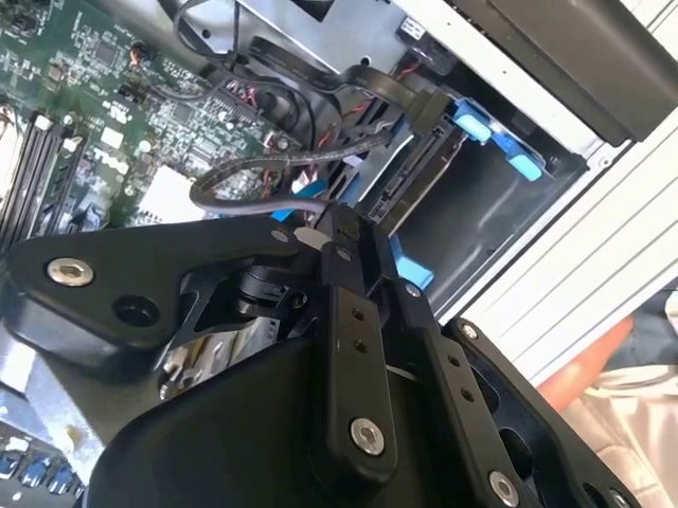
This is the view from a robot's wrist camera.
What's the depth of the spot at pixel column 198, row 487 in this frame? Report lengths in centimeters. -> It's roughly 5.4 centimeters from the lens.
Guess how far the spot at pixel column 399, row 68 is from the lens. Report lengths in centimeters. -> That's 21.8 centimeters.
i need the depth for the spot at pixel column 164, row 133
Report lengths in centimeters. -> The camera is 30.6 centimeters from the spot at pixel column 164, row 133.
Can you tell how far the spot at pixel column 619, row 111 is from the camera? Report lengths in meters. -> The spot at pixel column 619, row 111 sits about 0.162 meters away.
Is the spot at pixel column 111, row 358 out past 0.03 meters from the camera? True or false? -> true
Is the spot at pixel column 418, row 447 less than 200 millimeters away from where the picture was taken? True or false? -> true
